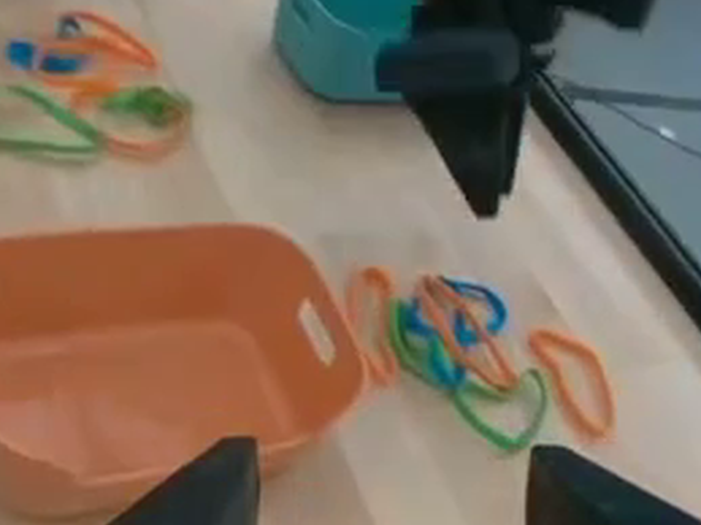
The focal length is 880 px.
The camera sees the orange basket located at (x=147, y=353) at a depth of 39cm.
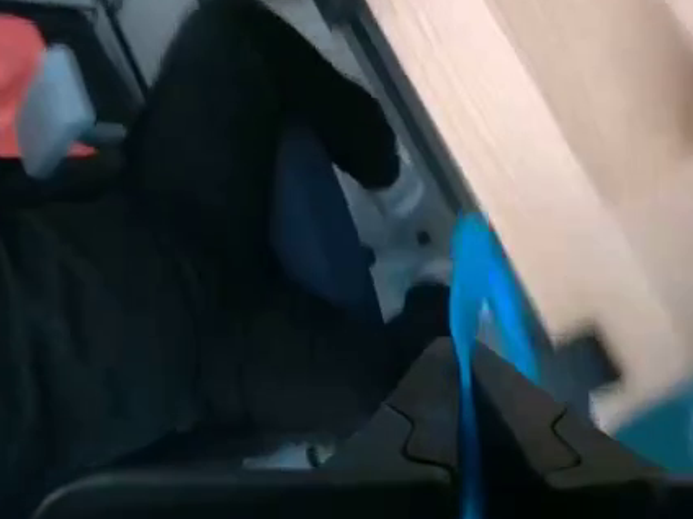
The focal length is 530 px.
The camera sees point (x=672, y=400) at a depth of 16cm.
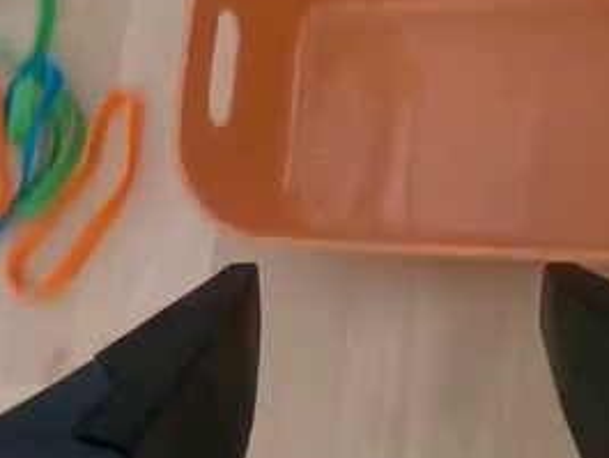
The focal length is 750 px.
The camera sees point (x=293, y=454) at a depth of 23cm.
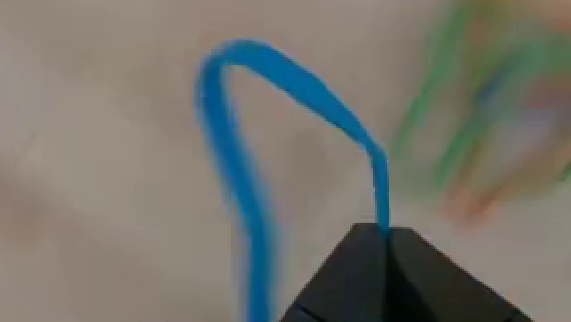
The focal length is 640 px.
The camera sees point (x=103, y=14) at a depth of 23cm.
